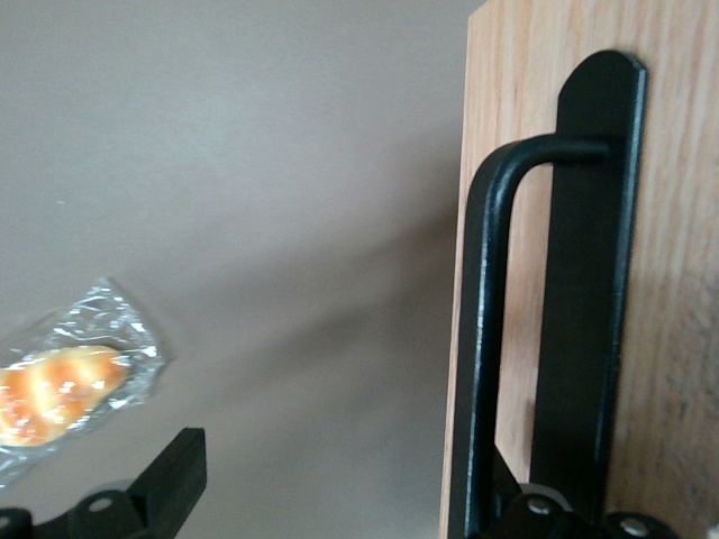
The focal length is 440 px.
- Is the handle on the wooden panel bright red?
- No, the handle on the wooden panel is black.
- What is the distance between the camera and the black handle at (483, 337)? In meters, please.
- About 0.096 m.
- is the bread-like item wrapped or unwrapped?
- It's wrapped in clear plastic.
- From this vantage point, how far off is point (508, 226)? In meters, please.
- About 0.095 m.
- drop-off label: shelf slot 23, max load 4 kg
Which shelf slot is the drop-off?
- The drop-off is shelf slot 23.
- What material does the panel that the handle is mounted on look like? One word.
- Wood
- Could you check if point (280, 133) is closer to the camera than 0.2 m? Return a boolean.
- False
